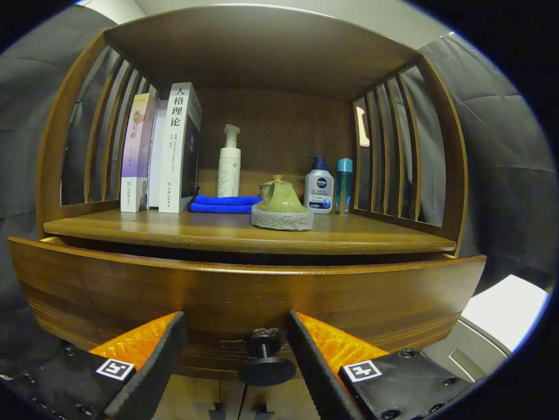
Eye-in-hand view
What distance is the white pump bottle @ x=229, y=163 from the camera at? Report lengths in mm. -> 408 mm
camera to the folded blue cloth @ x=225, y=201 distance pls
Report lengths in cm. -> 35.7 cm
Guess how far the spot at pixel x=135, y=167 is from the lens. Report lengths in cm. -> 28.0 cm
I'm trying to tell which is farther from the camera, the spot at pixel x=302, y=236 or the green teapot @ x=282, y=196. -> the green teapot @ x=282, y=196
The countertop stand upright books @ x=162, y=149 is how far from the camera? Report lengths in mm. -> 311 mm
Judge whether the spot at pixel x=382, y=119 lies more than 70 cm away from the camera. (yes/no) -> no
